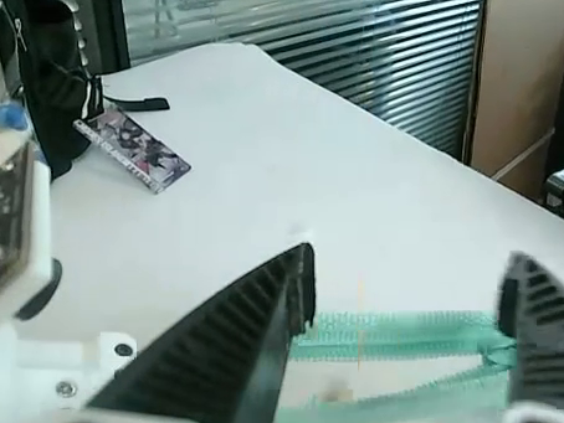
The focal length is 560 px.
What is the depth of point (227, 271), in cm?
43.0
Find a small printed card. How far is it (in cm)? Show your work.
Location: (134, 150)
Opposite edges: (95, 116), (174, 180)
Apparent size = sqrt((174 - 95)^2 + (180 - 116)^2) = 102 px
True size ≈ 9.6 cm
Distance from the camera = focal length * true size / apparent size = 560 * 9.6 / 102 = 52.7 cm
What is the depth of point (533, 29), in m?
1.149
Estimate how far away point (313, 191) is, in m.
0.522
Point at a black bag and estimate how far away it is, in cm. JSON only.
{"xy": [14, 36], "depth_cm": 42.1}
